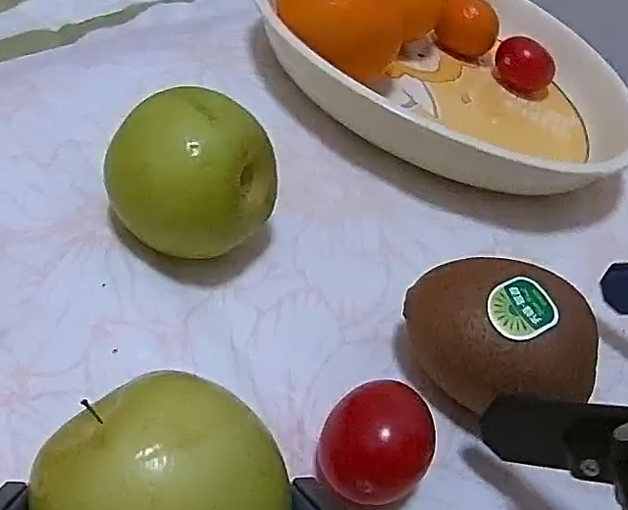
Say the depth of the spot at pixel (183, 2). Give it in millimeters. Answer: 668 millimeters
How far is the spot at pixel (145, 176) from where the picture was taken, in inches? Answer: 8 inches
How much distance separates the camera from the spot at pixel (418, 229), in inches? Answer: 11 inches
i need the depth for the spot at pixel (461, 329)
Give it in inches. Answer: 8 inches
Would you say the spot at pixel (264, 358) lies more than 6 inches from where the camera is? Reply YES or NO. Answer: YES
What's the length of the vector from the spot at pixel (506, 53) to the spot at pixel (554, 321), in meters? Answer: 0.21 meters
